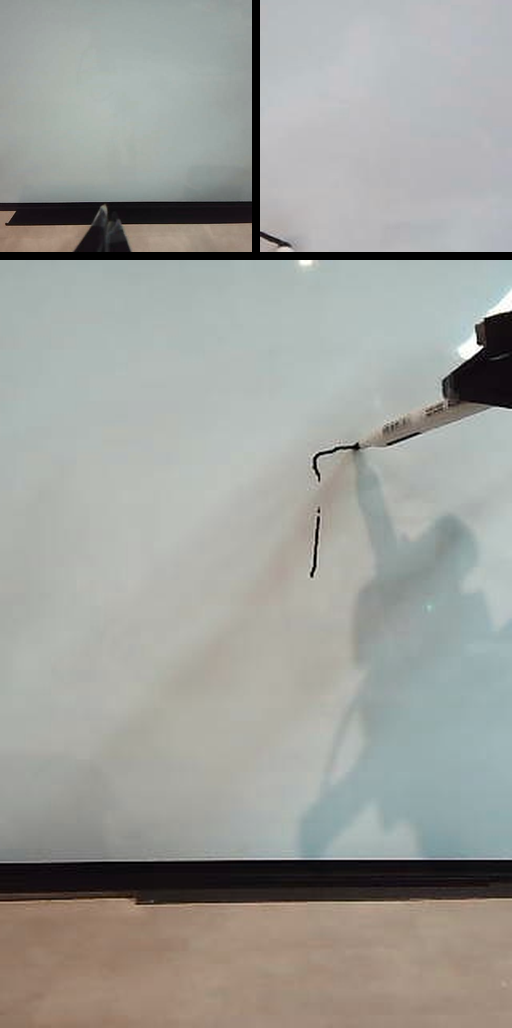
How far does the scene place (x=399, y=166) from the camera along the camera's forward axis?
0.160m

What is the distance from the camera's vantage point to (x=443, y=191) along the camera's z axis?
0.507 ft

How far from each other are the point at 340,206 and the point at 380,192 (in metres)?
0.015

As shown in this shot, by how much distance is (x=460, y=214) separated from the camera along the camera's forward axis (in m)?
0.153

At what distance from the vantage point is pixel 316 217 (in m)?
0.175

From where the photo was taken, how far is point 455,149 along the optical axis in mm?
153

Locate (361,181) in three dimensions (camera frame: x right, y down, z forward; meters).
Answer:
(-0.007, 0.016, 0.165)

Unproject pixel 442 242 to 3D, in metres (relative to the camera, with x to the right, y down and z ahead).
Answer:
(0.015, 0.031, 0.157)

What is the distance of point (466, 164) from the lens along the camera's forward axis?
0.152 metres

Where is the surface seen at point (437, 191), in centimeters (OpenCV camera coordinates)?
(1.4, 1.7, 15.5)

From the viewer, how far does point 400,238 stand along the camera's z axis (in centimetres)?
16.3

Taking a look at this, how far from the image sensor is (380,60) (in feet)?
0.526

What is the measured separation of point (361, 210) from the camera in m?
0.167
